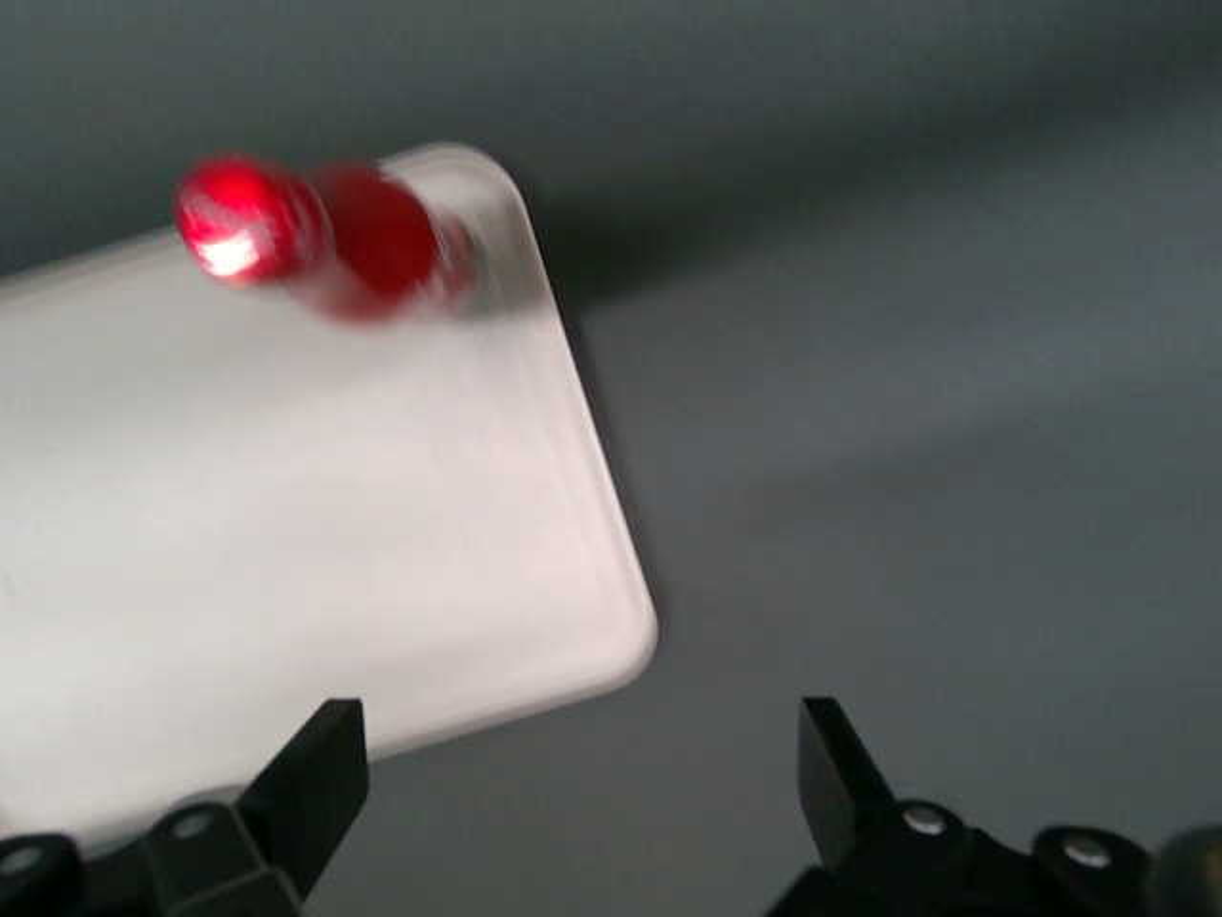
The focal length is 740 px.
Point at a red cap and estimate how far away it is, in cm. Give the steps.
Location: (252, 220)
Endpoints: (246, 158), (259, 280)
Span in the image = sqrt((259 - 246)^2 + (280 - 158)^2) = 123 px
True span ≈ 2.8 cm
Depth = focal length * true span / span in the image = 740 * 2.8 / 123 = 16.8 cm
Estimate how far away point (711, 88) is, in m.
0.331
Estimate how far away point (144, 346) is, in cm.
34.2
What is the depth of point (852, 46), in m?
0.329
